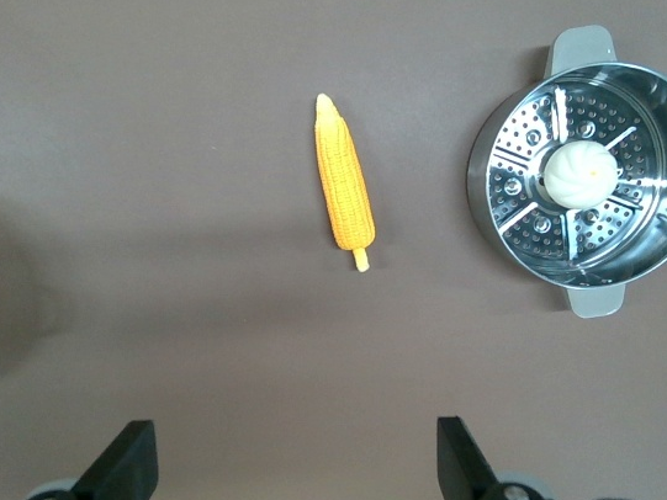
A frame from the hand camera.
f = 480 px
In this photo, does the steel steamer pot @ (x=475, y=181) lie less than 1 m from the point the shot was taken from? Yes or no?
yes

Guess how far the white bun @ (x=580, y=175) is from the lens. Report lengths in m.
0.536 m

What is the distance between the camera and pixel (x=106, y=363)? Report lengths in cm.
62.4 cm

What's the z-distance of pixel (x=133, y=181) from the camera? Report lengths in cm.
58.0 cm

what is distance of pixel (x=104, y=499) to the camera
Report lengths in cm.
11.4 cm

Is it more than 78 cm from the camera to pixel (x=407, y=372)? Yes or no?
no

